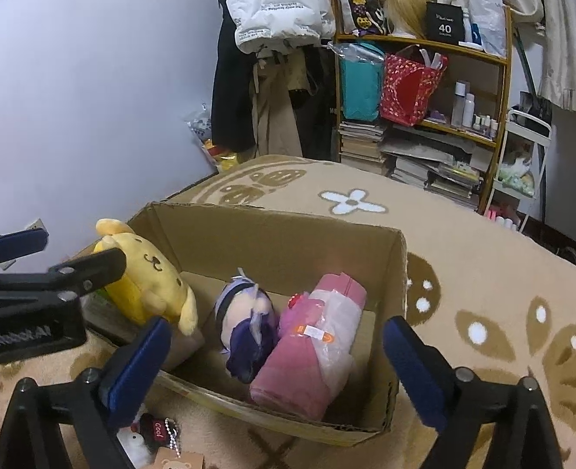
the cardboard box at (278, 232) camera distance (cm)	22.5
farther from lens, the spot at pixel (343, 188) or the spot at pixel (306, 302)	spot at pixel (343, 188)
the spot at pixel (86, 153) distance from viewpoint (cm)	82.5
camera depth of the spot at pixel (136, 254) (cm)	17.4
